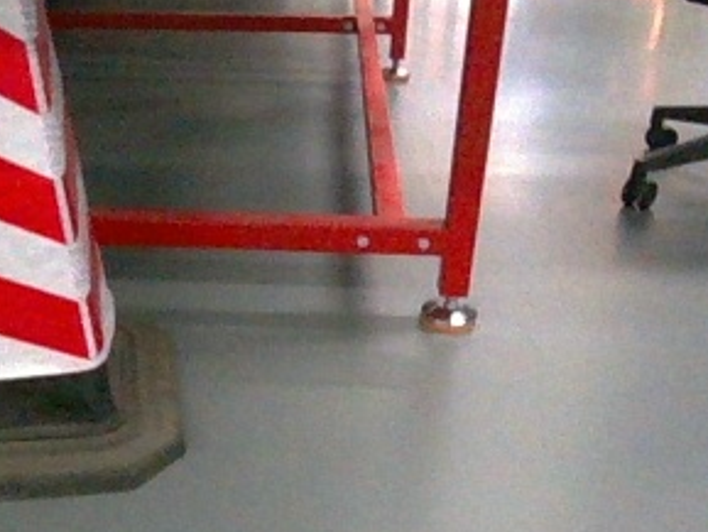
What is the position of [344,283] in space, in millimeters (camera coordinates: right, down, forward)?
(-18, 29, 1510)

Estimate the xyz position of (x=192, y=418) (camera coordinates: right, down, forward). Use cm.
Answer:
(-19.3, 18.1, 114.4)

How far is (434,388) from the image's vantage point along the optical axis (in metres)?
1.24

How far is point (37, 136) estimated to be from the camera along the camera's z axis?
95.5 cm

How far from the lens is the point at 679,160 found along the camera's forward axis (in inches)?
71.93

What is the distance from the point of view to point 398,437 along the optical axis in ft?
3.72

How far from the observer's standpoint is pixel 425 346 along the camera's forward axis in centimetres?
134.1

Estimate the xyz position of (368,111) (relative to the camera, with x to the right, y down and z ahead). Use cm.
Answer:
(2.1, -27.6, 184.0)

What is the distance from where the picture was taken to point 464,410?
119.5 cm

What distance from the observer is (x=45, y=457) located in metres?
1.00

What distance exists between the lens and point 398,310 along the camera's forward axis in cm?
143.2

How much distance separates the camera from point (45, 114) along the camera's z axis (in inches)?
37.60
